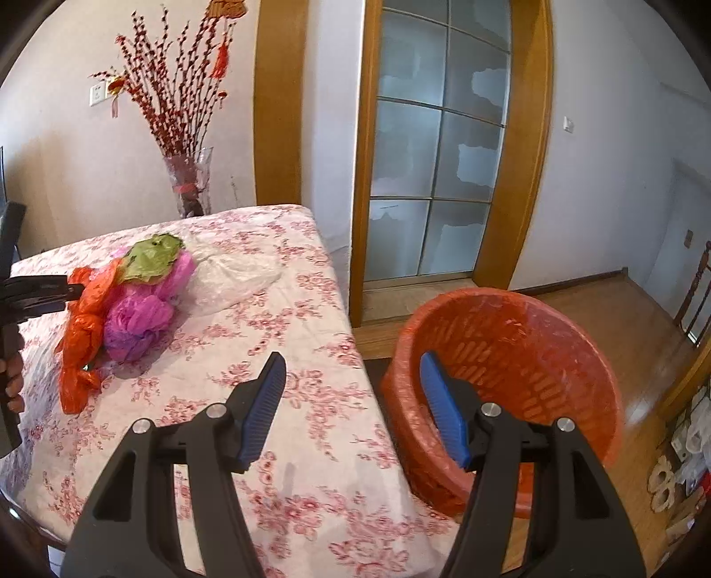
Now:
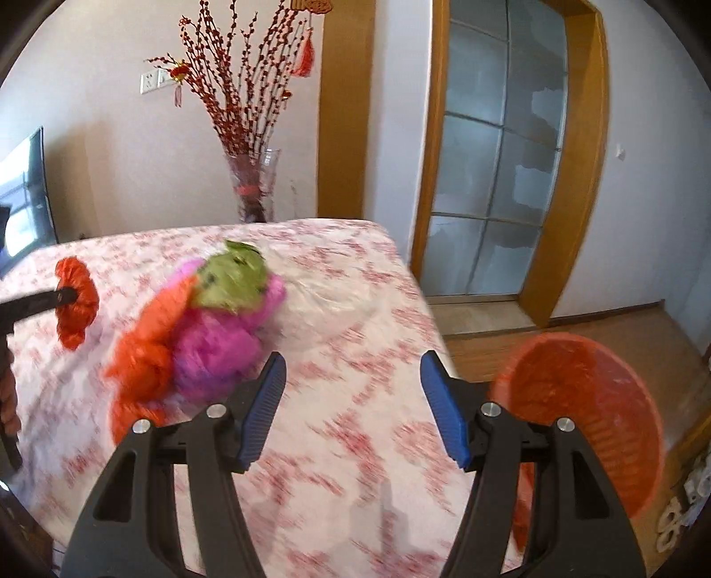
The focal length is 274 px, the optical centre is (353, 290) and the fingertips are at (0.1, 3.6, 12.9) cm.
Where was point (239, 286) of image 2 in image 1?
[153, 261]
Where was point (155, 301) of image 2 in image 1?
[92, 283]
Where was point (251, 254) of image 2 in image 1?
[168, 238]
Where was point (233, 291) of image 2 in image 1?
[147, 266]
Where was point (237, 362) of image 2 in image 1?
[150, 323]
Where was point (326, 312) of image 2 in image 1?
[234, 281]
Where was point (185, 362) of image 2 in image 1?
[111, 327]
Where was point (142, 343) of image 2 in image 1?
[80, 315]
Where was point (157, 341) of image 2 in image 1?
[92, 312]
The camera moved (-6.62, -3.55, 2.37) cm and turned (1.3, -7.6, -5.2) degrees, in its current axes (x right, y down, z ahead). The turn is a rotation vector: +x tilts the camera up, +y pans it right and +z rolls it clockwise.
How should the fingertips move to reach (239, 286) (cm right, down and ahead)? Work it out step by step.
Same point in image 1: (153, 261)
Lens distortion: too large to triangulate
Depth by eye ≈ 21.1 cm
Right of the camera ≈ -9.4 cm
Down from the camera ≈ -0.3 cm
Offset = (right, down, depth) − fingertips = (-9.4, -0.3, 21.1) − (0.1, 3.6, 12.9) = (-9.5, -3.9, 8.2) cm
Between the fingers? no
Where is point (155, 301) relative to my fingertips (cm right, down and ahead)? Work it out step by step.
Same point in image 1: (92, 283)
Lens distortion: too large to triangulate
Depth by eye ≈ 18.7 cm
Right of the camera ≈ -16.8 cm
Down from the camera ≈ 1.0 cm
Offset = (right, down, depth) − fingertips = (-16.8, 1.0, 18.7) − (0.1, 3.6, 12.9) = (-16.9, -2.6, 5.8) cm
Between the fingers? no
